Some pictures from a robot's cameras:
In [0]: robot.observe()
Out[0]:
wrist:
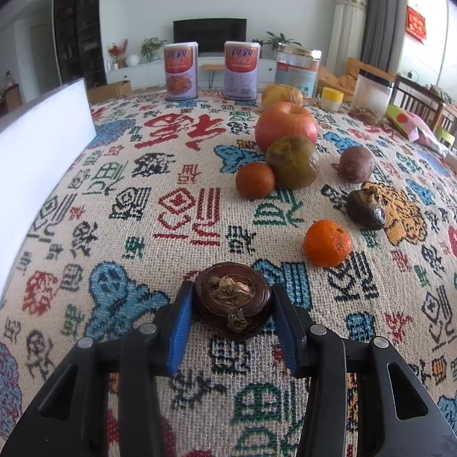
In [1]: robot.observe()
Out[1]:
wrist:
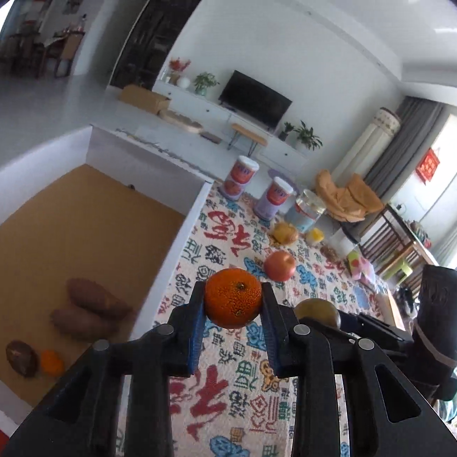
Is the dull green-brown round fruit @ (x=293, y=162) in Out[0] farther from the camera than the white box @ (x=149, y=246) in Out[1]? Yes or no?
no
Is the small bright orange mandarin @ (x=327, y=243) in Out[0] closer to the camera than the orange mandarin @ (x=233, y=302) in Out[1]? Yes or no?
no
